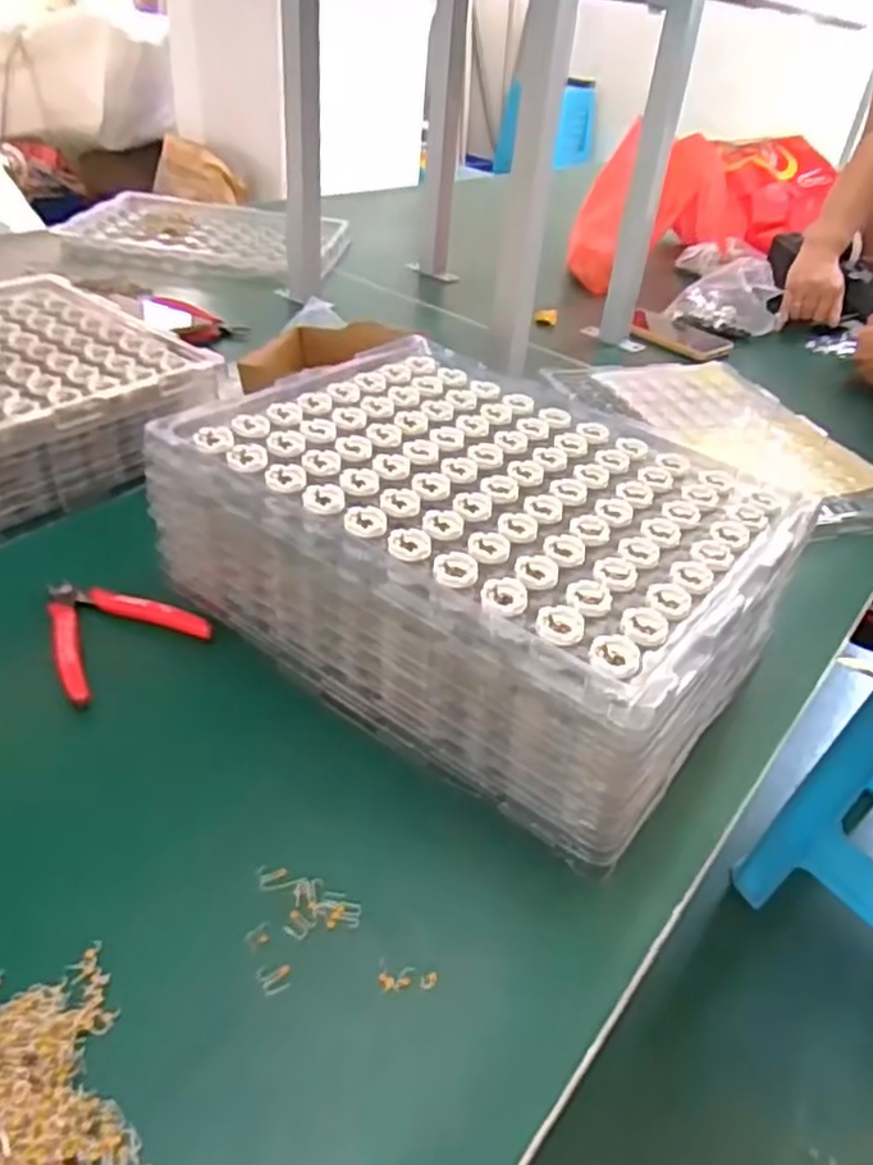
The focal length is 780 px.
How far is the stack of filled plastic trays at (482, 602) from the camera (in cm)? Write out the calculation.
Edges: (154, 420), (685, 762)
Physical span ≈ 41.5 cm
Apparent span = √((685 - 154)² + (762 - 420)²) = 632 px
Depth = focal length × physical span / apparent span = 780 × 41.5 / 632 = 51.2 cm
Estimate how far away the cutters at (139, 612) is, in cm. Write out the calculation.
Edges: (50, 636), (213, 636)
Physical span ≈ 10.5 cm
Apparent span = 213 - 50 = 163 px
Depth = focal length × physical span / apparent span = 780 × 10.5 / 163 = 50.2 cm
